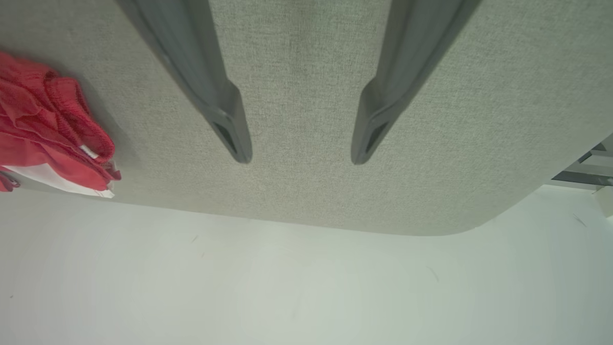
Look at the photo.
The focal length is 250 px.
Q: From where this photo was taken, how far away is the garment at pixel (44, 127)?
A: I'd say 0.205 m.
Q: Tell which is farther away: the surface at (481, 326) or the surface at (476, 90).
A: That's the surface at (481, 326).
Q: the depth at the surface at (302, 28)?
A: Maybe 0.171 m.
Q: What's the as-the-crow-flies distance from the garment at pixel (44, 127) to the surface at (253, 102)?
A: About 0.181 m, straight-line.
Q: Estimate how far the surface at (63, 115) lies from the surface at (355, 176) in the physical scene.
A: Just about 0.293 m.
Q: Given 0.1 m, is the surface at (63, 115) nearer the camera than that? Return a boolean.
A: false
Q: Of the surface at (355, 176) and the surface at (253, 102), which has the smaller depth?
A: The surface at (253, 102), it seems.
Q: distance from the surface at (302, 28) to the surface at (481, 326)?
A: Looks like 0.694 m.
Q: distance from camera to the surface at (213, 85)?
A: It's about 0.074 m away.
